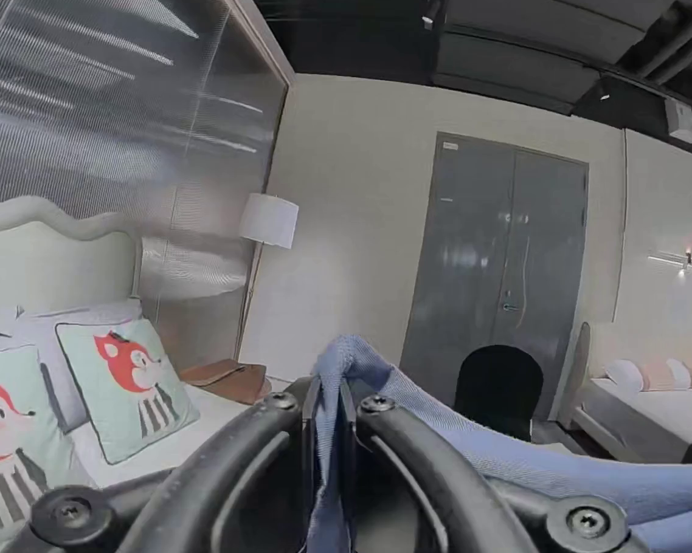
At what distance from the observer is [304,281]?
286.4 cm

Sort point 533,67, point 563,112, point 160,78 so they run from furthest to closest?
point 563,112 > point 533,67 > point 160,78

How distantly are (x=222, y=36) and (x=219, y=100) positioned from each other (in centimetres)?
41.5

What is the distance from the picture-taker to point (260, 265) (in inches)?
114.61

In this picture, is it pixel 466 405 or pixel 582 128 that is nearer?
pixel 466 405

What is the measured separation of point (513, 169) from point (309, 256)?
1.904 metres

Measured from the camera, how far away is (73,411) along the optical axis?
76.7 centimetres

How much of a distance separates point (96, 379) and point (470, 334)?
103.12 inches

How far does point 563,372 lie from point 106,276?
10.966ft

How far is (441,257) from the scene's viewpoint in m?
2.748

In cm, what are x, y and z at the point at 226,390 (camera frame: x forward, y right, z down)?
(160.9, -58.7, 58.0)

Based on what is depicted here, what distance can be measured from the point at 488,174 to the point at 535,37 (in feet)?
3.938

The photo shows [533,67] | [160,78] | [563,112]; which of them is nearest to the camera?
[160,78]

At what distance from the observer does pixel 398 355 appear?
2.809 metres

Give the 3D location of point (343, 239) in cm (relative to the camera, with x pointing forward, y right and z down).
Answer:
(282.4, -1.7, -30.6)

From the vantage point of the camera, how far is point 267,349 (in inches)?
114.71

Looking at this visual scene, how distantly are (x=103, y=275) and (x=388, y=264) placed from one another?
6.864 feet

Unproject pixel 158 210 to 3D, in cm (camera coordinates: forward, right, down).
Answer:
(154.7, -94.3, -31.3)

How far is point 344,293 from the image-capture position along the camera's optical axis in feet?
9.295

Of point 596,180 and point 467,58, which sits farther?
point 596,180

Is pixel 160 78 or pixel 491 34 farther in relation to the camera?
pixel 491 34

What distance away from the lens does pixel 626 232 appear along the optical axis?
8.177 feet

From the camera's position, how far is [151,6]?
3.473 feet
